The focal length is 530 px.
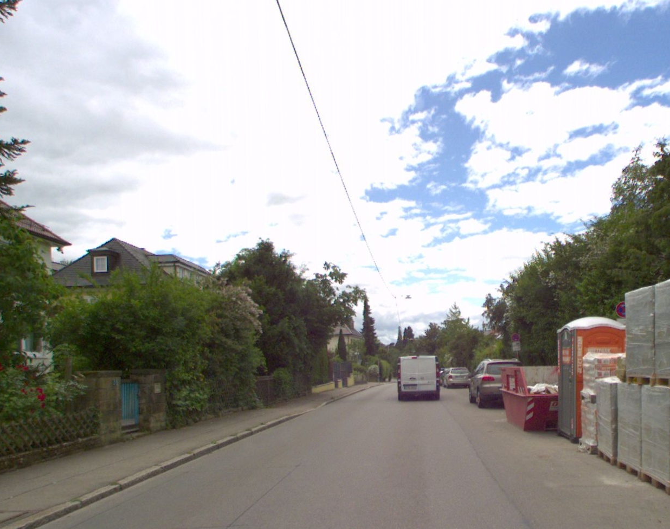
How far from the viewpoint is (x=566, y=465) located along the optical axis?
6876mm

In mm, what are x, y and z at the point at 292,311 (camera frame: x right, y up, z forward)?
(-1815, -2215, 24902)

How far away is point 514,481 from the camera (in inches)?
239

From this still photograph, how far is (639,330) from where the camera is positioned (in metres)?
6.23

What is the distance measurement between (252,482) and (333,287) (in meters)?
20.5

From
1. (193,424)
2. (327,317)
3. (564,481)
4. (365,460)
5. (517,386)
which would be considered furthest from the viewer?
(327,317)

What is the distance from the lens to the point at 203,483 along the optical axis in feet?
23.0

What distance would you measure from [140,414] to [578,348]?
30.7ft

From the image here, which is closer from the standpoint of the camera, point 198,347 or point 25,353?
point 25,353

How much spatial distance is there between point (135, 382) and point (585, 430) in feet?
30.7

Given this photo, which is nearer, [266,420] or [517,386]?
[517,386]

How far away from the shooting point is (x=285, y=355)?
2348 centimetres

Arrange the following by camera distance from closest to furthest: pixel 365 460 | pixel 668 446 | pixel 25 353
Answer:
1. pixel 668 446
2. pixel 365 460
3. pixel 25 353

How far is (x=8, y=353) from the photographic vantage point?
1004 cm

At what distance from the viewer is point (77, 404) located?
10269 millimetres

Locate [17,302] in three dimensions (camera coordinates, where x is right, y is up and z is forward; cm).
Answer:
(-546, -74, 1014)

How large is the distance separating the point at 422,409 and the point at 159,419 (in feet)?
28.0

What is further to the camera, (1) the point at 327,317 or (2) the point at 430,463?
(1) the point at 327,317

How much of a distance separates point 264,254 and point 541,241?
1304 cm

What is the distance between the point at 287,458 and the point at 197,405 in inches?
232

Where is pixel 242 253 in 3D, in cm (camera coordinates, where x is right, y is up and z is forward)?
(-418, 35, 2626)

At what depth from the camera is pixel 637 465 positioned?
6.07 metres

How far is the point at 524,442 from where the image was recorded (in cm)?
913
